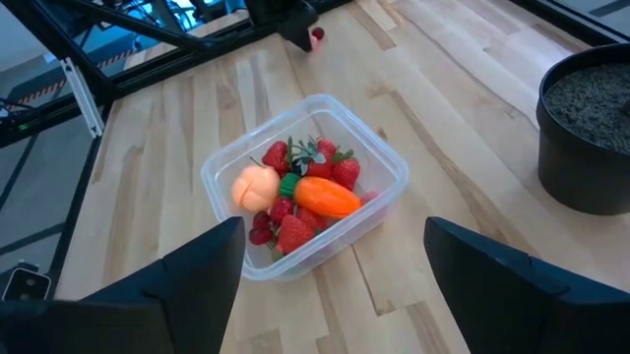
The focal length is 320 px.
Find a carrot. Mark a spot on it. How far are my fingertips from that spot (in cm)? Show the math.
Where the fingertips would meet: pixel (345, 231), depth: about 10.9 cm
Carrot: pixel (318, 195), depth: about 32.0 cm
Ahead = object depth - fingertip depth = 32.0 - 10.9 = 21.1 cm
Right of the fingertips: about -0.6 cm
Down from the fingertips: about 0.0 cm
Total distance = sqrt(ahead^2 + right^2 + down^2) = sqrt(21.1^2 + (-0.6)^2 + 0.0^2) = 21.1 cm
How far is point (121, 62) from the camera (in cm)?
72.4
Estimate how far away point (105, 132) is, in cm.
58.7
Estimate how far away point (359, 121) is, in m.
0.32
